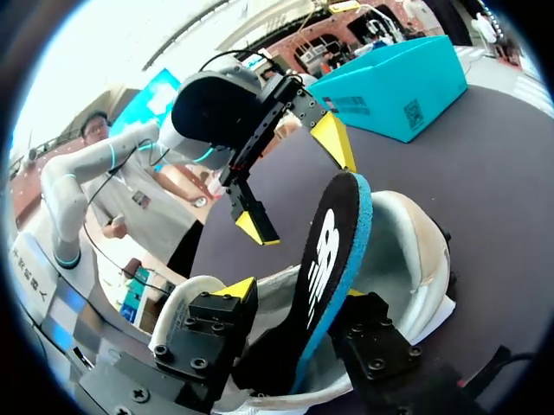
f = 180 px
> Say the depth of pixel 260,205. Give it in millimetres.
176 millimetres
> For pixel 316,190 and pixel 215,264, whose distance to the camera is larger?
Pixel 215,264
> Checking: how far is pixel 280,253 from my camera right now (millimetres)?
293 millimetres
> Order pixel 220,202 and pixel 300,219 by distance to the camera: which is closest?
Pixel 300,219
